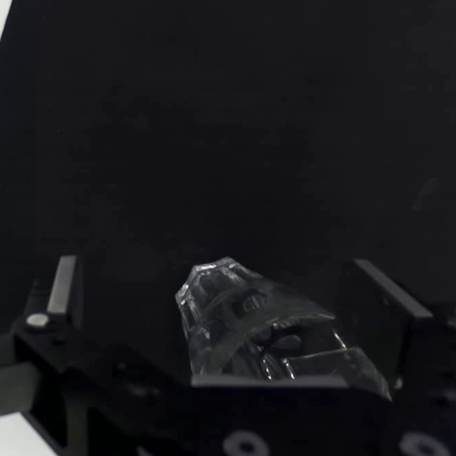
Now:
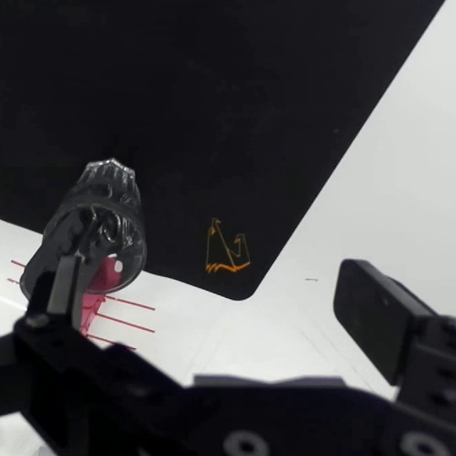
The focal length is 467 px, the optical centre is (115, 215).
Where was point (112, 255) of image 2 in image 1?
hidden
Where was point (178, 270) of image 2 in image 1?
hidden
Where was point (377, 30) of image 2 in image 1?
out of view
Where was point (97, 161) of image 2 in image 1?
[207, 265]
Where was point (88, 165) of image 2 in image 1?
[194, 271]
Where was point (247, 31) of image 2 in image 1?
[397, 82]
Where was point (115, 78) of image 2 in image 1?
[230, 147]
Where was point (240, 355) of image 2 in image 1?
out of view
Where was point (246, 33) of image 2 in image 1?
[396, 85]
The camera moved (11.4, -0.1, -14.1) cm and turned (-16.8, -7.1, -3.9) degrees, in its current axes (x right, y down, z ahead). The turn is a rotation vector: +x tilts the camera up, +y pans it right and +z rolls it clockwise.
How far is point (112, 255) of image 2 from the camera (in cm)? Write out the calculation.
Same point in image 1: hidden, so can't triangulate
Estimated depth: about 35.0 cm
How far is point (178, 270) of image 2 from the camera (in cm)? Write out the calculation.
Same point in image 1: hidden, so can't triangulate
Estimated depth: about 48.7 cm
